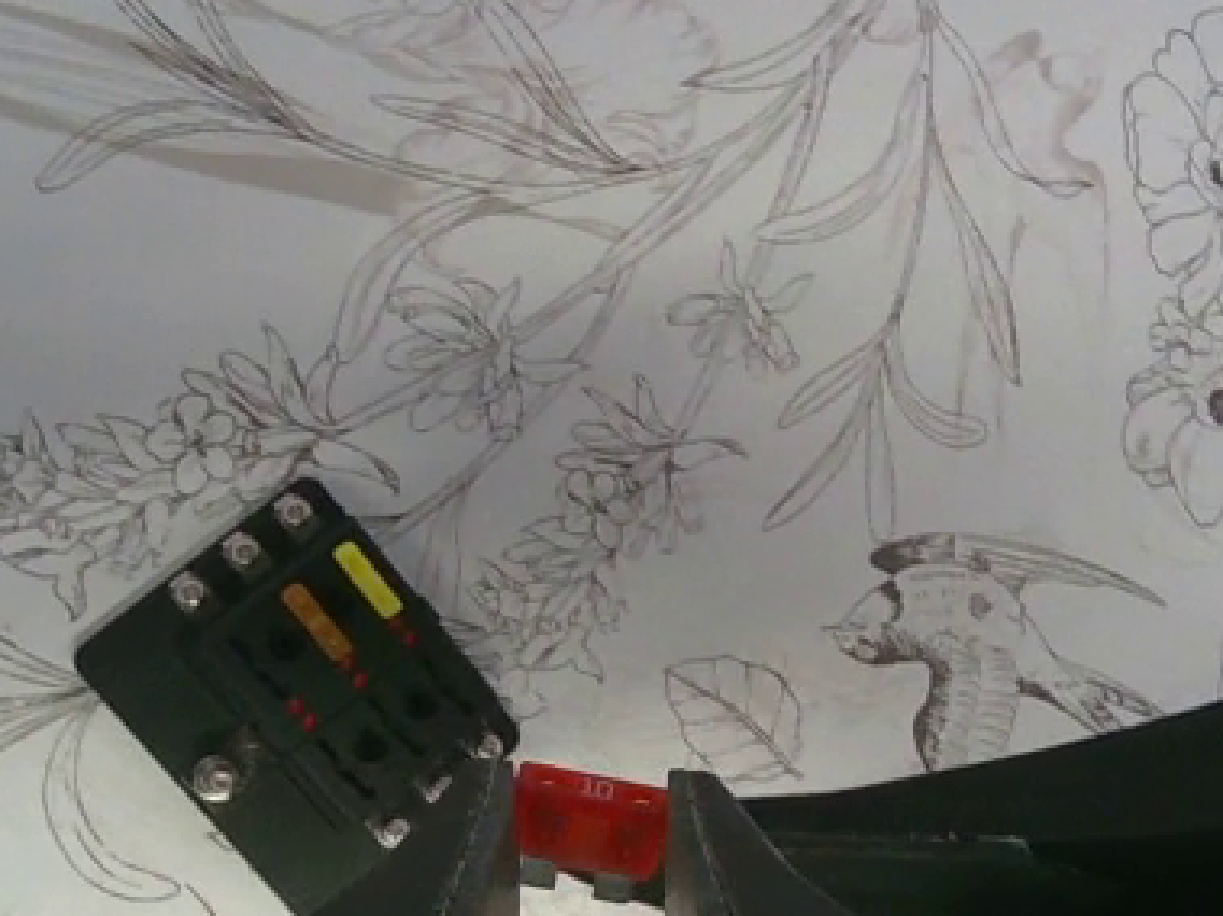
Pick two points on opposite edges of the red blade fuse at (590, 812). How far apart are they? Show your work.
Actual size: about 1.3 cm
Edge pixels: (578, 876), (598, 775)
Size in the image = sqrt((598 - 578)^2 + (876 - 775)^2) = 103 px
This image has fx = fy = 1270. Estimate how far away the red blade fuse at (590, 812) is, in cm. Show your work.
Distance from the camera = focal length * actual size / size in the image = 1270 * 1.3 / 103 = 16.0 cm
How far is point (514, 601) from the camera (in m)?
0.326
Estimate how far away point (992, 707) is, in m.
0.379
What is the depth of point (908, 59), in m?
0.372
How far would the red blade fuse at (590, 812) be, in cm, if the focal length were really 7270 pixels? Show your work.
Distance from the camera = focal length * actual size / size in the image = 7270 * 1.3 / 103 = 91.8 cm
